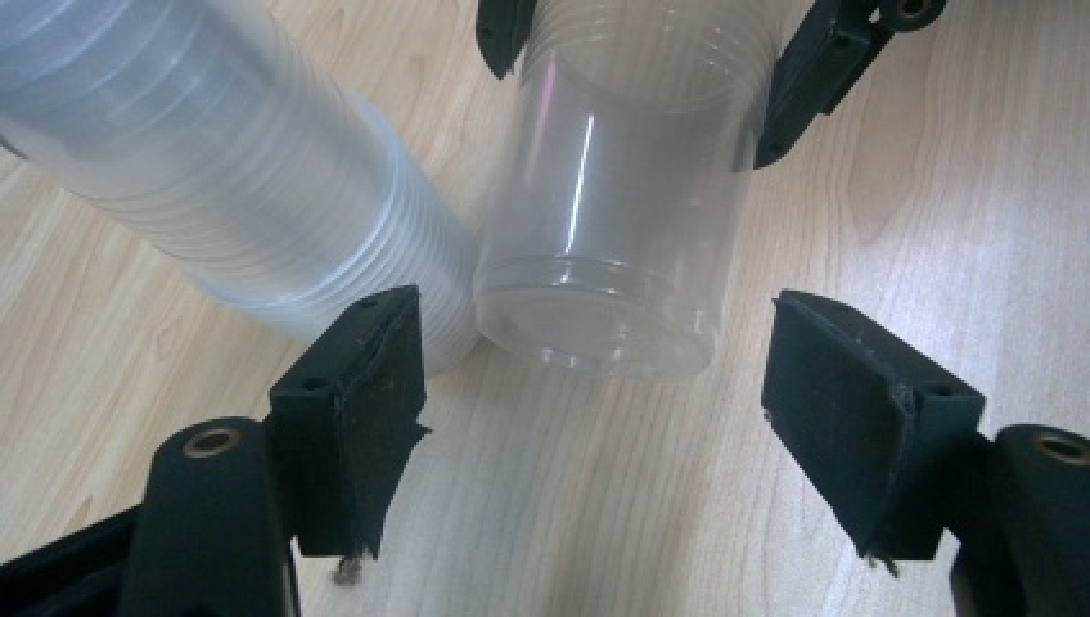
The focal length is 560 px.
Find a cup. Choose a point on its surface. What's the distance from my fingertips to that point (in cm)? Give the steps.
Where the fingertips would meet: pixel (592, 346), depth ≈ 11.4 cm
Cup: pixel (600, 284), depth ≈ 10.0 cm
Ahead = object depth − fingertip depth = 10.0 − 11.4 = -1.4 cm
Right of the fingertips ≈ 0.0 cm
Down from the fingertips ≈ -1.2 cm
Straight-line distance = √(ahead² + right² + down²) = √((-1.4)² + 0.0² + (-1.2)²) = 1.8 cm
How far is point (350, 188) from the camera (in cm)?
13.9
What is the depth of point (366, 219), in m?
0.145
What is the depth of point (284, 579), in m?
0.049
